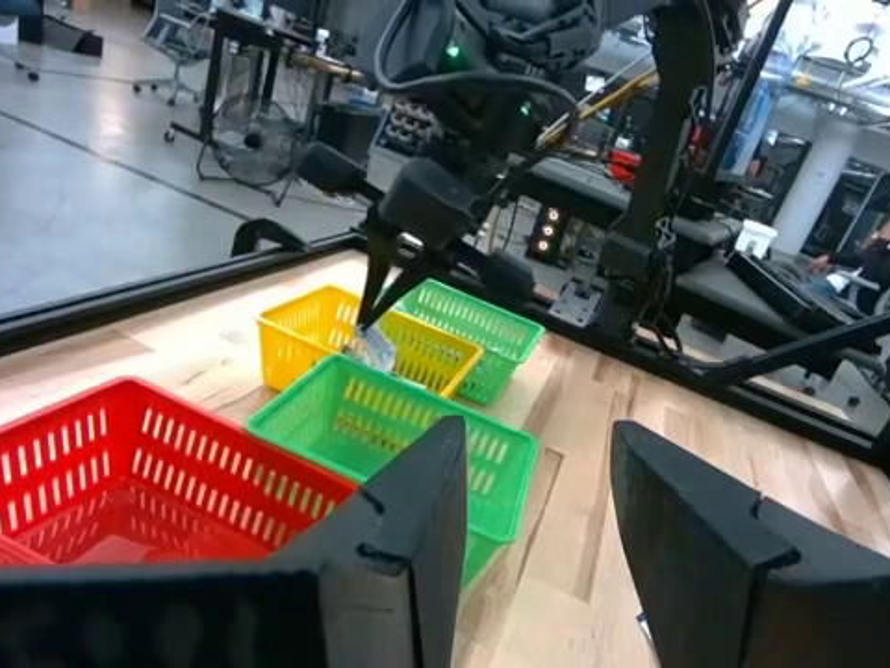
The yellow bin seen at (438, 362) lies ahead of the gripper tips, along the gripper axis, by 40.5 centimetres.
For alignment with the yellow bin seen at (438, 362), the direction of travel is left.
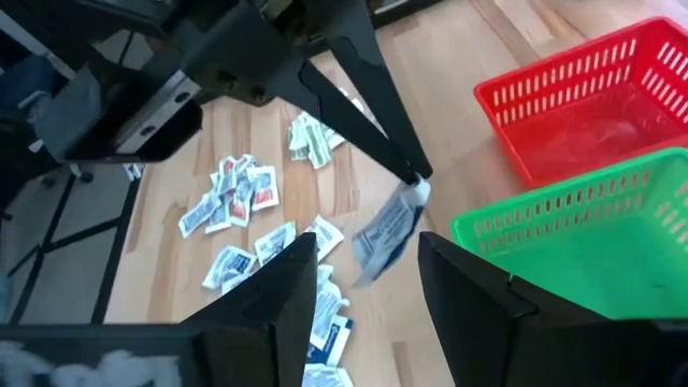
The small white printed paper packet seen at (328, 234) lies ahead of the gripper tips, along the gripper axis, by 20.7 centimetres.
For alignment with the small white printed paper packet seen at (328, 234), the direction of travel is left.
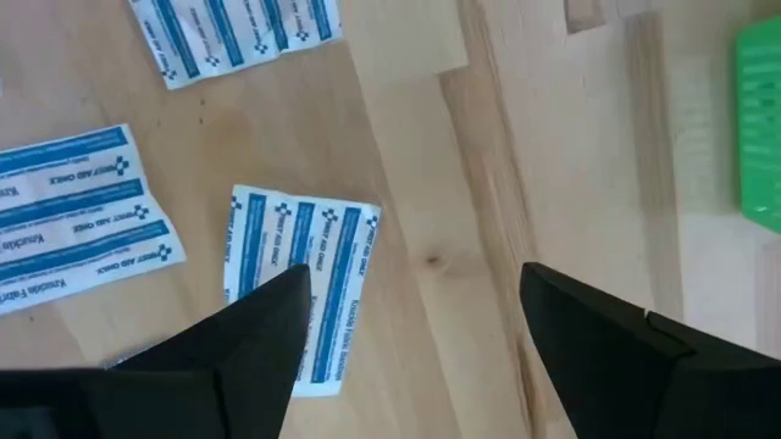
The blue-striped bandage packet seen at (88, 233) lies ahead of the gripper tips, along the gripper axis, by 3.5 centimetres.
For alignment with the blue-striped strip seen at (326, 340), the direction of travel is left.
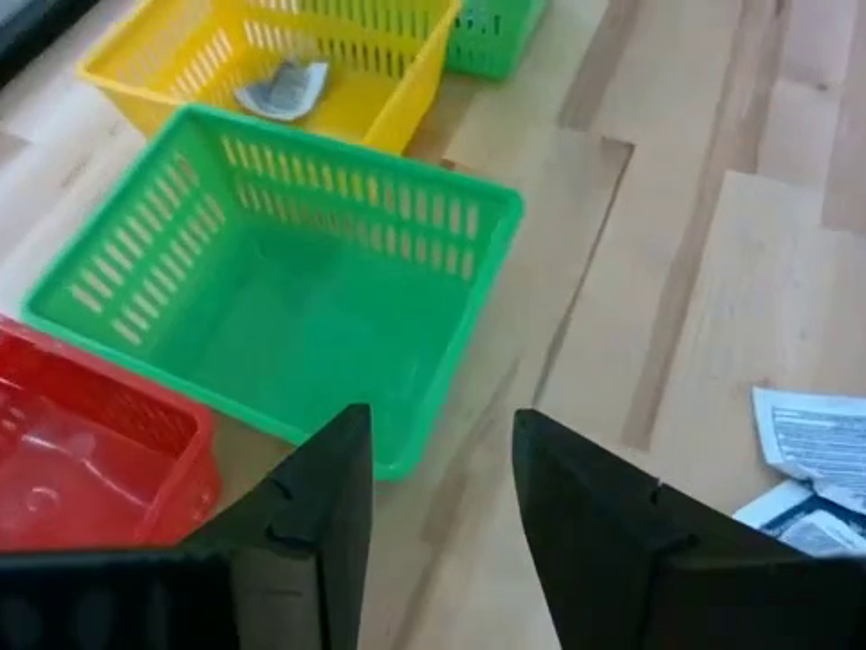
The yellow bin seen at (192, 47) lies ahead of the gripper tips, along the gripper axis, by 31.3 centimetres.
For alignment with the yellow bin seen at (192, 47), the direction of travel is left.
